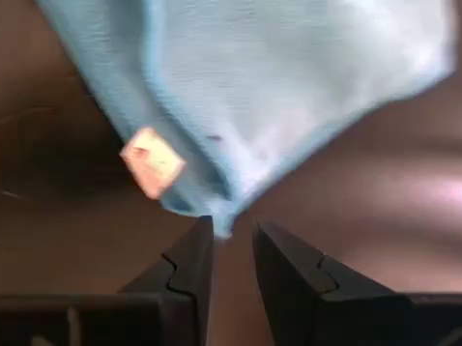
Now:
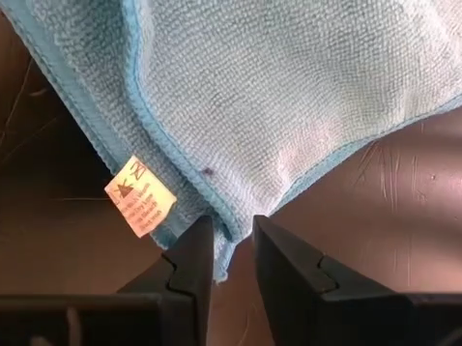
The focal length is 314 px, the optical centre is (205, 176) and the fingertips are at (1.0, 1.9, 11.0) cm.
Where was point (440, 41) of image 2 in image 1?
[391, 35]
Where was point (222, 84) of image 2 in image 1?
[221, 69]
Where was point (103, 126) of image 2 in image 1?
[122, 100]
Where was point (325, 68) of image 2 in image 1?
[302, 57]
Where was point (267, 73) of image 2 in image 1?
[256, 62]
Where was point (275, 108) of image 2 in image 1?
[265, 90]
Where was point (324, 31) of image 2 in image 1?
[299, 26]
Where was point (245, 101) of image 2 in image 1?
[241, 83]
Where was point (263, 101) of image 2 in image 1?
[255, 84]
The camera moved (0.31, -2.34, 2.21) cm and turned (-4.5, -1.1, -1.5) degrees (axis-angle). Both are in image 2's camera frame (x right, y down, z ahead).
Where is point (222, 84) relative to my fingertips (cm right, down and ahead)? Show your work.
Match in image 1: (221, 69)
Lens distortion: small
Corrected for the turn = (221, 69) rotated by (4.5, 1.1, 1.5) degrees = (231, 41)
Shift in y = 41 - 84 = -43 px
Pixels from centre = 41 - 176 = -135 px
Depth = (focal length × move down - pixels from centre × move ahead) / shift = (314 × (-2.34) - (-135) × 2.21) / (-43) = (-734.76 - (-298.35)) / (-43) = -436.41 / (-43) = 10.1 cm
Right of the camera = (x - centre x) × depth / focal length = (222 - 205) × 10.1 / 314 = 0.5 cm
Down from the camera = (y - centre y) × depth / focal length = (84 - 176) × 10.1 / 314 = -3.0 cm
Offset = (right, down, depth) - fingertips = (0.5, -3.0, 10.1) - (1.0, 1.9, 11.0) = (-0.5, -4.9, -0.9) cm
Between the fingers? no
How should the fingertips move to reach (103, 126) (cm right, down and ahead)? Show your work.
Match in image 1: (122, 100)
Lens distortion: small
Corrected for the turn = (122, 100) rotated by (4.5, 1.1, 1.5) degrees = (129, 72)
Shift in y = 72 - 126 = -54 px
Pixels from centre = 72 - 176 = -104 px
Depth = (focal length × move down - pixels from centre × move ahead) / shift = (314 × (-2.34) - (-104) × 2.21) / (-54) = (-734.76 - (-229.84)) / (-54) = -504.92 / (-54) = 9.4 cm
Right of the camera = (x - centre x) × depth / focal length = (103 - 205) × 9.4 / 314 = -3.1 cm
Down from the camera = (y - centre y) × depth / focal length = (126 - 176) × 9.4 / 314 = -1.5 cm
Offset = (right, down, depth) - fingertips = (-3.1, -1.5, 9.4) - (1.0, 1.9, 11.0) = (-4.1, -3.4, -1.6) cm
Between the fingers? no
